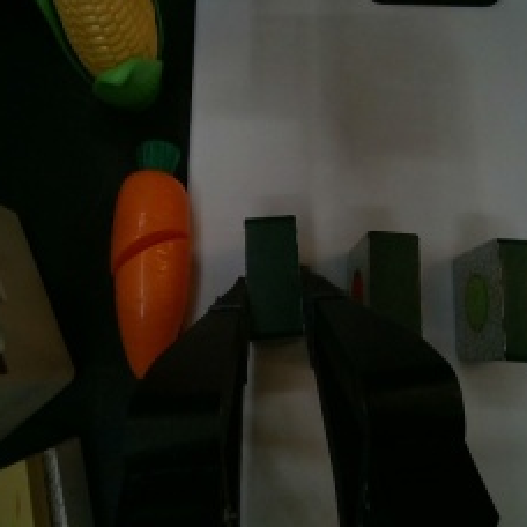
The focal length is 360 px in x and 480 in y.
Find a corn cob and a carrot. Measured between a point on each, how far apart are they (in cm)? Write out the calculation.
Corn cob: pixel (105, 5), depth ≈ 16.3 cm
Carrot: pixel (151, 216), depth ≈ 16.8 cm
Difference in the image plane ≈ 7.4 cm
Depth difference = 16.8 - 16.3 = 0.5 cm
Distance = sqrt(difference in the image plane^2 + depth difference^2) = sqrt(7.4^2 + 0.5^2) = 7.4 cm
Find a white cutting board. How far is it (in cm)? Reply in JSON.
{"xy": [329, 107], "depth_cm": 20.7}
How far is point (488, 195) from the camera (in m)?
0.199
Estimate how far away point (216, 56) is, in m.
0.212
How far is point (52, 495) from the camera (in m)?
0.154
